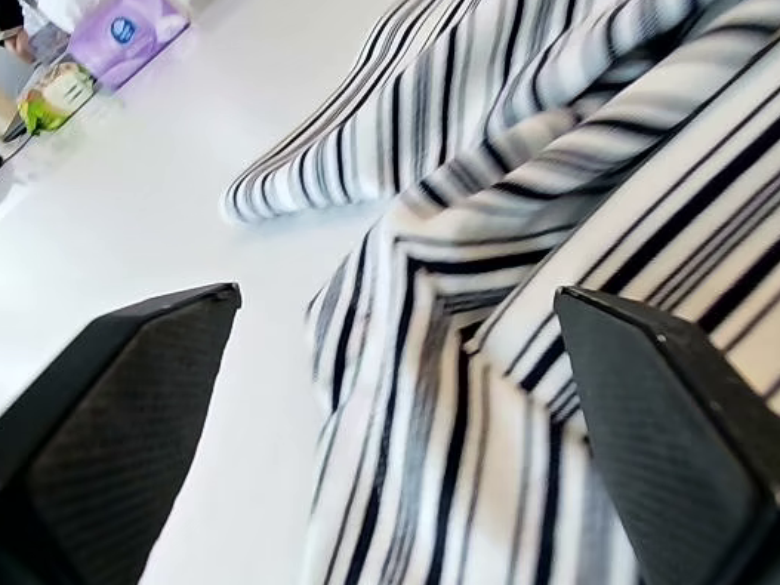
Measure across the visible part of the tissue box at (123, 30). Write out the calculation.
Real span ≈ 8.5 cm
Edge pixels: (100, 4), (150, 60)
Apparent span = √((150 − 100)² + (60 − 4)²) = 75 px
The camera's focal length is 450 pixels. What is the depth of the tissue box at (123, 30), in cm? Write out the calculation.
Distance = focal length × real span ÷ apparent span = 450 × 8.5 ÷ 75 = 51.0 cm
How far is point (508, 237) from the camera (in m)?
0.13
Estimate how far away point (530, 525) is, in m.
0.10
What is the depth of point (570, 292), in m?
0.09
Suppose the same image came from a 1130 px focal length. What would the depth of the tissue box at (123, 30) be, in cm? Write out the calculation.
Distance = focal length × real span ÷ apparent span = 1130 × 8.5 ÷ 75 = 128.1 cm
